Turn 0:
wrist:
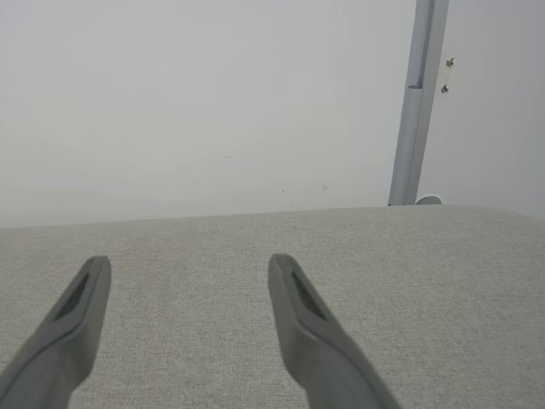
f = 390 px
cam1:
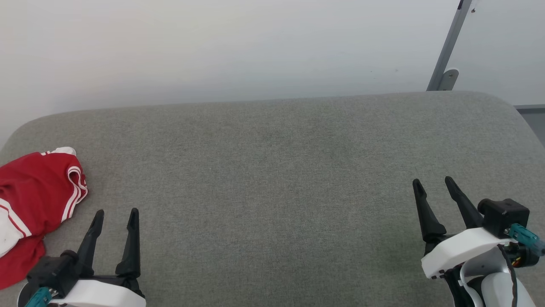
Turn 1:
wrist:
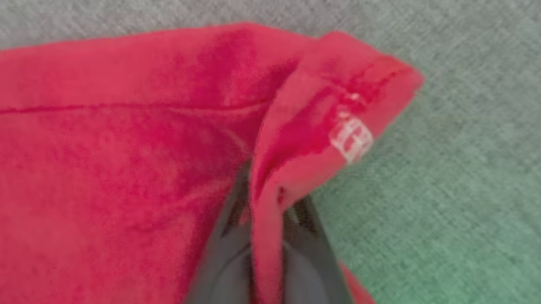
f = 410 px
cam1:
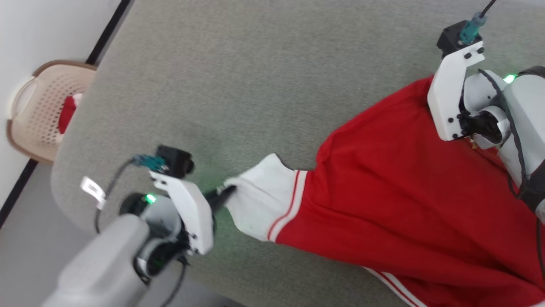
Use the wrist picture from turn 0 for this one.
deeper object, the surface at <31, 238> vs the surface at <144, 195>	the surface at <144, 195>
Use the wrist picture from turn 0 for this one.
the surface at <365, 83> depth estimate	588 mm
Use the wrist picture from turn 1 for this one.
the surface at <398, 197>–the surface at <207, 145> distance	42 mm
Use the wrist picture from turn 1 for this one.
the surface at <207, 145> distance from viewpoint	85 mm
